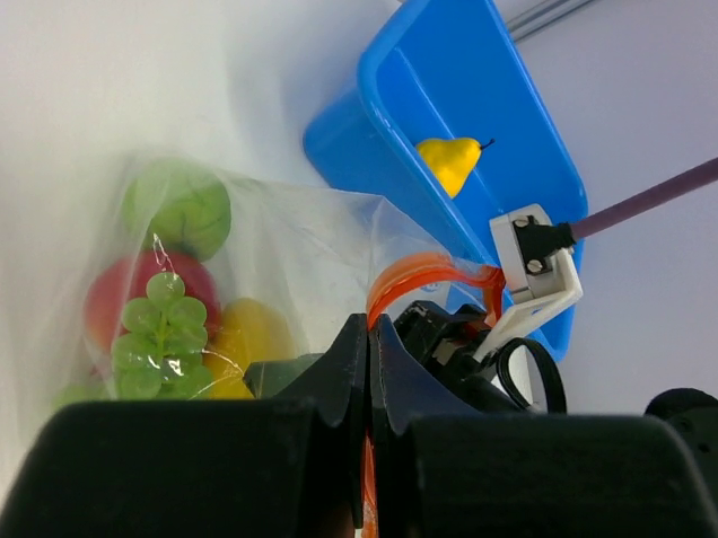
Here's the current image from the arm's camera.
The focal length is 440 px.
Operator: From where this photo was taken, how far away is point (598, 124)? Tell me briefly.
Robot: About 659 millimeters from the camera.
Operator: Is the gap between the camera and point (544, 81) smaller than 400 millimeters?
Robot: nope
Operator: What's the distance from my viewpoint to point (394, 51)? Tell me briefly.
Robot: Point (394, 51) sits about 565 millimeters away.
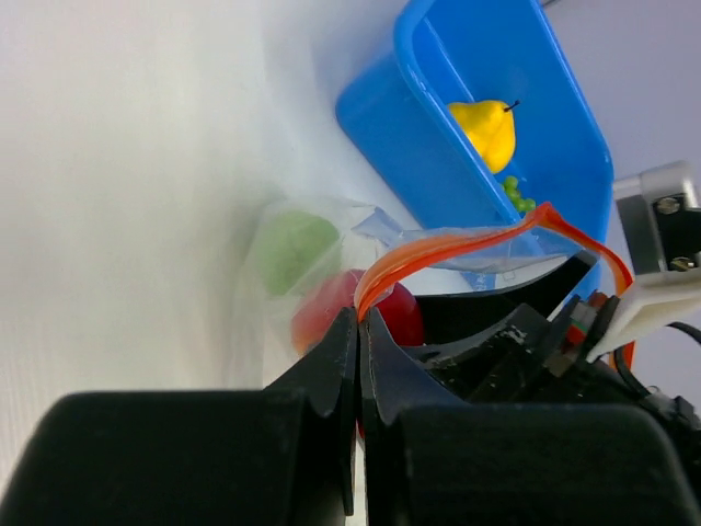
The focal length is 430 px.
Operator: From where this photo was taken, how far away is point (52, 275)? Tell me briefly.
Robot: About 256 millimeters from the camera.
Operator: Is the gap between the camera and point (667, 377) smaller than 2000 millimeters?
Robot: yep
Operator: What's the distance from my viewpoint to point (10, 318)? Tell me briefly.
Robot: Point (10, 318) sits about 240 millimeters away.
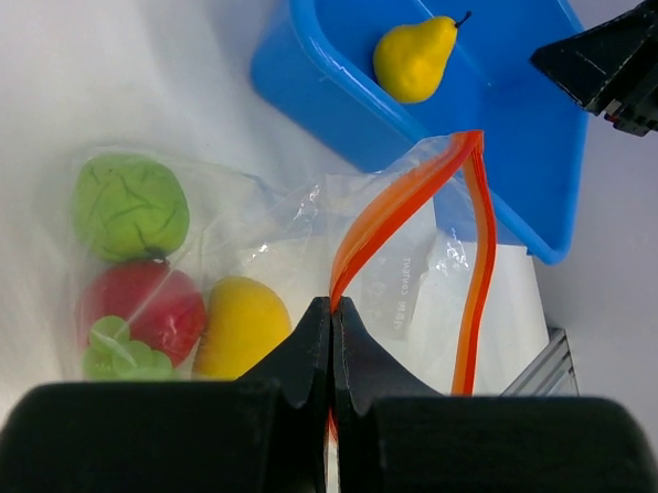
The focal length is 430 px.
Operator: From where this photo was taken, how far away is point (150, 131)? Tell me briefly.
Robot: About 320 millimeters from the camera.
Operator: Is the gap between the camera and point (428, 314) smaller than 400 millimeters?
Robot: nope
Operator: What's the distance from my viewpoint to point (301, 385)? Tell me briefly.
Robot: Point (301, 385) sits about 76 millimeters away.
